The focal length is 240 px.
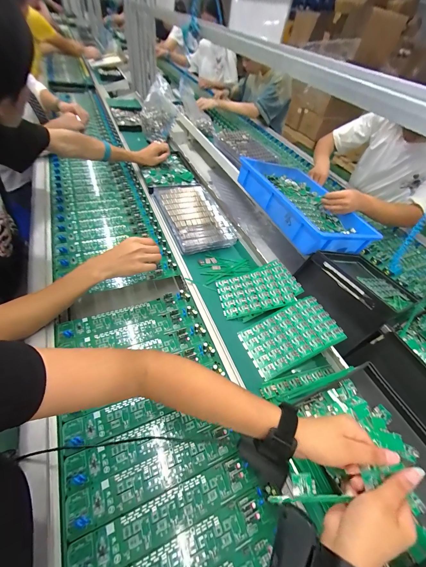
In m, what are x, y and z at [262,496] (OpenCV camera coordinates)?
(0.072, 0.314, 0.348)

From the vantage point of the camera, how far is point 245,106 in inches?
54.17

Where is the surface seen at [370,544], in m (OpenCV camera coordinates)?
(0.153, 0.255, 0.231)

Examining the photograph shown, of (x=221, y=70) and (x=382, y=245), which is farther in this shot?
(x=221, y=70)

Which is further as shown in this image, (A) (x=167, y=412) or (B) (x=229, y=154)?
(B) (x=229, y=154)

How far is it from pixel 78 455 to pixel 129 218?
58.6cm

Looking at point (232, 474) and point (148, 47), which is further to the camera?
point (148, 47)

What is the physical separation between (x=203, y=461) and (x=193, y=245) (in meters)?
0.462

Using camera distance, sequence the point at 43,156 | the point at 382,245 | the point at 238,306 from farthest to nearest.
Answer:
1. the point at 43,156
2. the point at 382,245
3. the point at 238,306

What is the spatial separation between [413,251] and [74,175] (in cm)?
122.4

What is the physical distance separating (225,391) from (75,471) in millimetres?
255

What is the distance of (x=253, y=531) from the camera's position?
1.069 ft

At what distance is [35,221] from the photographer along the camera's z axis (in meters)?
0.640

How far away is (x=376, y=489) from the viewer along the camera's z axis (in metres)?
0.264

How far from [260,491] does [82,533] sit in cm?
24.3

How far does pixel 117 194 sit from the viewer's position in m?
0.796

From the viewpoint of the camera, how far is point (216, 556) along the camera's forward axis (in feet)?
1.010

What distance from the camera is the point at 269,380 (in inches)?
17.74

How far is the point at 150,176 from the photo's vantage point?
0.862 m

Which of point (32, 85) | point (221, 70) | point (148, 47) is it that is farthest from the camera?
point (221, 70)

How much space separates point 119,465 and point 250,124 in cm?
174.9

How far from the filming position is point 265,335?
498 mm

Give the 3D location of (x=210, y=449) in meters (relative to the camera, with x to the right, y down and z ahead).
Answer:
(-0.004, 0.267, 0.380)
